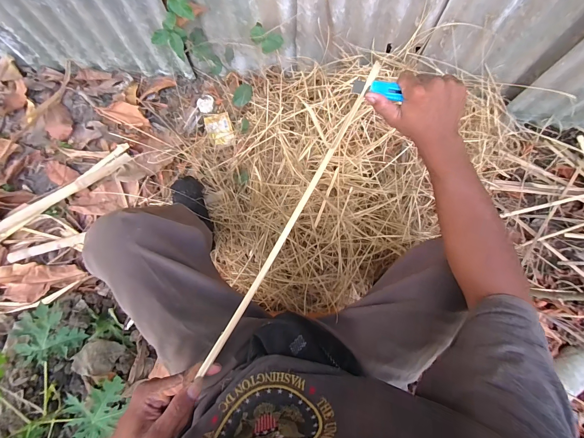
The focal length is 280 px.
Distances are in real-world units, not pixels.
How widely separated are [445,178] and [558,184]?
2.482ft

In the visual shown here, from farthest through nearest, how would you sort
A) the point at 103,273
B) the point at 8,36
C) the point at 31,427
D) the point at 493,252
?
the point at 8,36, the point at 31,427, the point at 103,273, the point at 493,252

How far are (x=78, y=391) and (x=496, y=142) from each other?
128.7 centimetres

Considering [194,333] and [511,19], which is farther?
[511,19]

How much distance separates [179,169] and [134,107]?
0.261 metres

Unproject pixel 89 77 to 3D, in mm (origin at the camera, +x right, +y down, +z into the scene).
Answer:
(-701, -487, 976)

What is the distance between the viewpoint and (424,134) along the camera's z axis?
38.3 centimetres

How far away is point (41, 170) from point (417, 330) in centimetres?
119.1

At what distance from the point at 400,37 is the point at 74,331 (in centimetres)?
108.4

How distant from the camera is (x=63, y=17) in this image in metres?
0.810

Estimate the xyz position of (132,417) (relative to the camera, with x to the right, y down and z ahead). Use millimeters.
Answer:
(-166, 208, 295)

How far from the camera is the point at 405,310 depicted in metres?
0.458

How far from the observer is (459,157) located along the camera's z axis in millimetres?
377

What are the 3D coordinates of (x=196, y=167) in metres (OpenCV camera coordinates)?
(-0.306, -0.167, 0.908)

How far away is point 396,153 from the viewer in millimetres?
754

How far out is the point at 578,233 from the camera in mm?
850

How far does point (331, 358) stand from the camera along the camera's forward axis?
1.568 feet

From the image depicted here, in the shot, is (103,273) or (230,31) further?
(230,31)

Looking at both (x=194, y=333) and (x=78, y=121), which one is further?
(x=78, y=121)

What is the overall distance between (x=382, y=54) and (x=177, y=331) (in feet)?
2.815

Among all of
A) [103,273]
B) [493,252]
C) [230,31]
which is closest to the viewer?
[493,252]

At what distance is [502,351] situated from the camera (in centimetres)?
28.0

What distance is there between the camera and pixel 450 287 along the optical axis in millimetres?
406
